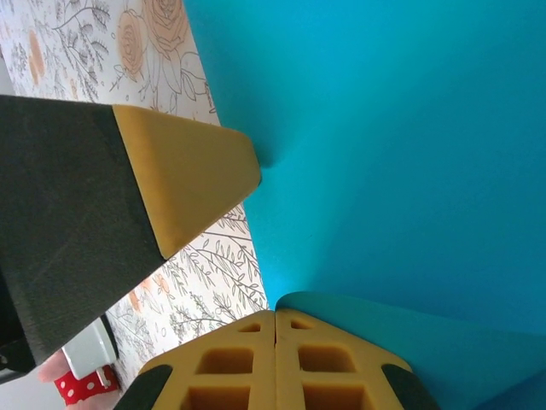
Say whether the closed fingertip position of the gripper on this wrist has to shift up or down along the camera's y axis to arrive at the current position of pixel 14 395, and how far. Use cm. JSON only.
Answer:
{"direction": "down", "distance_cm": 27.7}

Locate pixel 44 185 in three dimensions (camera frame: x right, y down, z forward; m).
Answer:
(-0.045, -0.004, 0.066)

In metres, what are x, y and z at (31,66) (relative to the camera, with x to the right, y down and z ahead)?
(-0.245, -0.140, 0.337)

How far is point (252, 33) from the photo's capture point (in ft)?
0.305

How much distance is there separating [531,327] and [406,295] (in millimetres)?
23

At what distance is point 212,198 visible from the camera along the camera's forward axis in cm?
8.0

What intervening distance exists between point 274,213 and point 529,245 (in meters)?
0.064

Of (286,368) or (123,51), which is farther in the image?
(123,51)

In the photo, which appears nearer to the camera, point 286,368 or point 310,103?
point 286,368

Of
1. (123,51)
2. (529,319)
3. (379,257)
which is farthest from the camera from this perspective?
(123,51)

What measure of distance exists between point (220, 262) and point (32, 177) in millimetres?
89

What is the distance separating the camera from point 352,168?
0.080 m

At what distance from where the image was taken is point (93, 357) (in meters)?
0.386

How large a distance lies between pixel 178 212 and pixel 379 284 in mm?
50

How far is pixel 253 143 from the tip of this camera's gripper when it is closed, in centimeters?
5.4

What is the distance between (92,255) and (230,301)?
0.285 feet

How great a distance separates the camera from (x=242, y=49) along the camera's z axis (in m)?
0.098

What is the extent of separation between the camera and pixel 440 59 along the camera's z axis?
2.37 inches

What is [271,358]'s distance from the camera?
66 mm

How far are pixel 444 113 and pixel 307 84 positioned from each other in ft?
0.112

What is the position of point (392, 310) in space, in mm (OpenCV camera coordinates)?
(28, 25, 78)

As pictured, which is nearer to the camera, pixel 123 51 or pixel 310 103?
pixel 310 103

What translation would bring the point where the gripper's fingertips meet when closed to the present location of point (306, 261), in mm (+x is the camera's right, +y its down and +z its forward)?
(9, -17, 5)

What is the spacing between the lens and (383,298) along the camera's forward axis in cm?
8.2

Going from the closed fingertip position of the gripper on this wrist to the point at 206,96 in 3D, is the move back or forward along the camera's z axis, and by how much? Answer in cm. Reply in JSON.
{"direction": "forward", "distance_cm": 2.6}

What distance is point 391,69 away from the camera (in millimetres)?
67

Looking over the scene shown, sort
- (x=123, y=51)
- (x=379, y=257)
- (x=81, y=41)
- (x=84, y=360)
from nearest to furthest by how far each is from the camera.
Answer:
(x=379, y=257)
(x=123, y=51)
(x=81, y=41)
(x=84, y=360)
